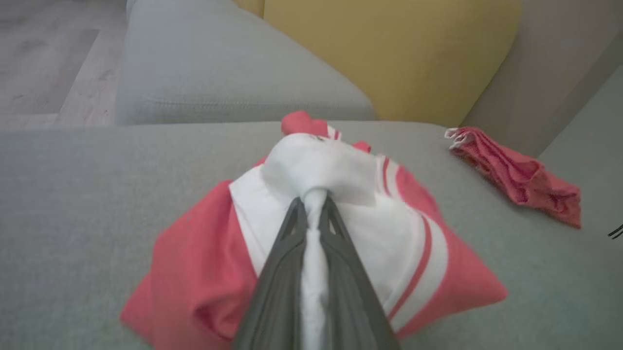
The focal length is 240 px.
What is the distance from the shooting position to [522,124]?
64.4 cm

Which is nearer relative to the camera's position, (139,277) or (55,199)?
(139,277)

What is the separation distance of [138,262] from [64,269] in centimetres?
3.6

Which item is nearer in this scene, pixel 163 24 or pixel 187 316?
pixel 187 316

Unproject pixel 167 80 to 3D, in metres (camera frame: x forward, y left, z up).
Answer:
(0.397, 0.247, 0.180)

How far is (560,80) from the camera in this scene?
55.9 cm

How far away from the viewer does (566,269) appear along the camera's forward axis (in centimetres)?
23.2

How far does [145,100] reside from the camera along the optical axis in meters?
0.37

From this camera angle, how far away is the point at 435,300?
0.10 m

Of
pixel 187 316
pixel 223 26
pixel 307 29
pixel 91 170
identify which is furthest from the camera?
pixel 307 29

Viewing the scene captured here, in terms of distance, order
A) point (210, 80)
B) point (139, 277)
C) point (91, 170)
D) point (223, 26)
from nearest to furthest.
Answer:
1. point (139, 277)
2. point (91, 170)
3. point (210, 80)
4. point (223, 26)

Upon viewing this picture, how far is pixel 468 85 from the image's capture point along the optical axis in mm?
623

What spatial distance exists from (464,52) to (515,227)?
1.536 feet

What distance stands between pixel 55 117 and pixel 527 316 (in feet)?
4.11

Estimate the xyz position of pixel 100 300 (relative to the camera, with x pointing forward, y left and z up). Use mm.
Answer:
(112, 105, -57)

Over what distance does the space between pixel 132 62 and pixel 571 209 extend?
74.5 cm

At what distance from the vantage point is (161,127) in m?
0.25

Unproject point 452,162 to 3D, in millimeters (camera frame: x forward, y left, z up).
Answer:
(347, -206, 35)

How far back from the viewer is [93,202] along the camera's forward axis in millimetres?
154

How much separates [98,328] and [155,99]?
36.9cm

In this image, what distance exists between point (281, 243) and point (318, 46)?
0.96 meters

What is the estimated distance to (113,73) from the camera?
1.09 m
